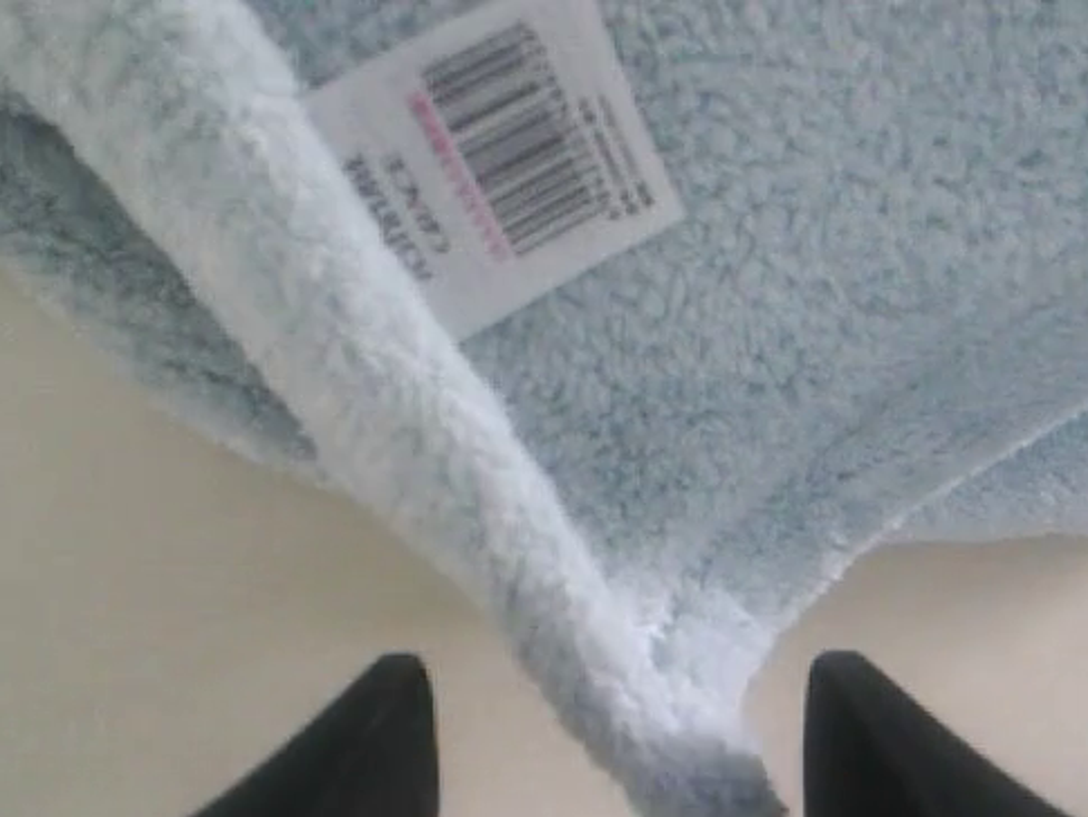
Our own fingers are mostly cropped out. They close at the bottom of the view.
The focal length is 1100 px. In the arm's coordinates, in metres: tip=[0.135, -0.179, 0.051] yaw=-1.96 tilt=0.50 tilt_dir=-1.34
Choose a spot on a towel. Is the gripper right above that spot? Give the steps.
Towel: at (660, 764)
Going straight down, the gripper lands at: (639, 783)
Offset right in the picture ≈ -0.002 m
Offset up in the picture ≈ 0.006 m
Picture right, in the arm's axes = (cos(yaw), sin(yaw)) = (cos(-1.96), sin(-1.96)) = (-0.379, -0.925)
Picture up, in the arm's axes = (-sin(yaw), cos(yaw)) = (0.925, -0.379)
Move = offset right * picture right + offset up * picture up = -0.002 * (-0.379, -0.925) + 0.006 * (0.925, -0.379) = (0.006, 0.000) m
Goal = tip + move = (0.135, -0.179) + (0.006, 0.000) = (0.141, -0.179) m
Length of the move = sqrt(0.006^2 + 0.000^2) = 0.006 m
Lined up (within 0.02 m)? 0.006 < 0.02, so yes
